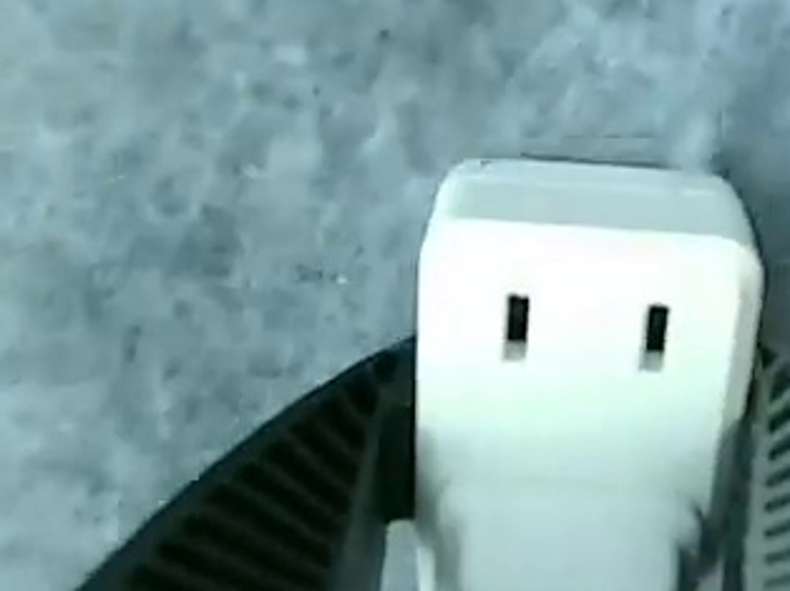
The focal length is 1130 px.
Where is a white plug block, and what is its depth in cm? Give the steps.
Pixel: (589, 292)
Edge pixels: (418, 407), (737, 415)
Apparent size = sqrt((737 - 418)^2 + (415 - 407)^2) = 319 px
True size ≈ 3.2 cm
Depth = focal length * true size / apparent size = 1130 * 3.2 / 319 = 11.3 cm
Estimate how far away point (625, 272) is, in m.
0.109
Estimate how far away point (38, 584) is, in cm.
15.8
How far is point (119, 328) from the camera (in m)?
0.141
